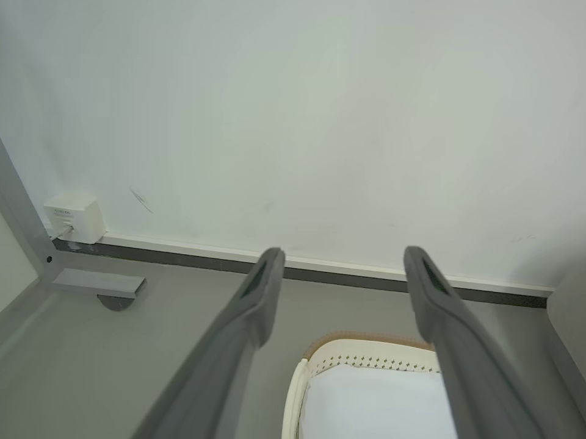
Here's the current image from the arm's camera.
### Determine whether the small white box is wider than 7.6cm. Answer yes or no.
Yes.

